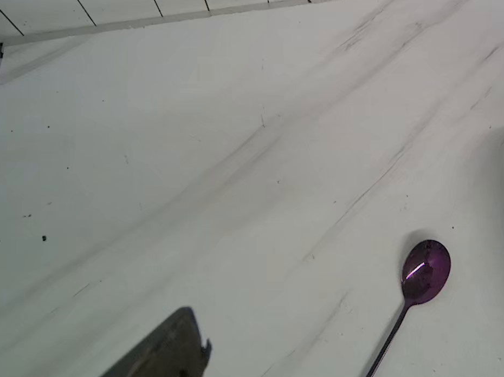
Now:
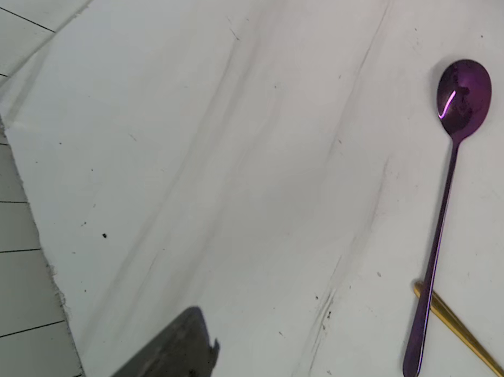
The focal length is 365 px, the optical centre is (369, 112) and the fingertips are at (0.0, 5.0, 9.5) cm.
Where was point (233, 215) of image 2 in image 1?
[188, 278]
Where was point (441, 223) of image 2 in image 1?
[371, 373]
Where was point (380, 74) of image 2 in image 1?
[368, 217]
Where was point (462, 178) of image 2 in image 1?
[401, 339]
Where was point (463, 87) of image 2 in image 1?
[429, 265]
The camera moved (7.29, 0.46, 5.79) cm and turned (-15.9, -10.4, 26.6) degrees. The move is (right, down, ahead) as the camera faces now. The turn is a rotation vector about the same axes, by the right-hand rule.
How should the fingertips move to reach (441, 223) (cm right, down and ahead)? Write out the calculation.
In image 1: (371, 373)
Lens distortion: small, but non-square pixels can throw off triangulation
Depth ≈ 26.0 cm
Right of the camera ≈ 5.2 cm
Down from the camera ≈ 7.5 cm
From the fingertips = (right, down, depth) − fingertips = (5.2, 7.5, 26.0) − (0.0, 5.0, 9.5) = (5.2, 2.5, 16.5) cm
If I closed now, would that point be between the fingertips? no
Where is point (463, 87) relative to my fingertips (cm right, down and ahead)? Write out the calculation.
In image 1: (429, 265)
Lens distortion: small
Without the rotation = (429, 265) rotated by (15.9, 10.4, -26.6) degrees = (532, 107)
Disparity in x = 532 − 463 = 69 px
Pixels from centre = 532 − 369 = 163 px
Depth = (focal length × move right − pixels from centre × move ahead) / disparity = (365 × 7.29 − 163 × 5.79) / 69 = (2660.85 − 943.77) / 69 = 1717.08 / 69 = 24.9 cm
Right of the camera = (x − centre x) × depth / focal length = (463 − 369) × 24.9 / 365 = 6.4 cm
Down from the camera = (y − centre y) × depth / focal length = (87 − 112) × 24.9 / 365 = -1.7 cm
From the fingertips = (right, down, depth) − fingertips = (6.4, -1.7, 24.9) − (0.0, 5.0, 9.5) = (6.4, -6.7, 15.4) cm
If I closed now, would that point be between the fingertips? no
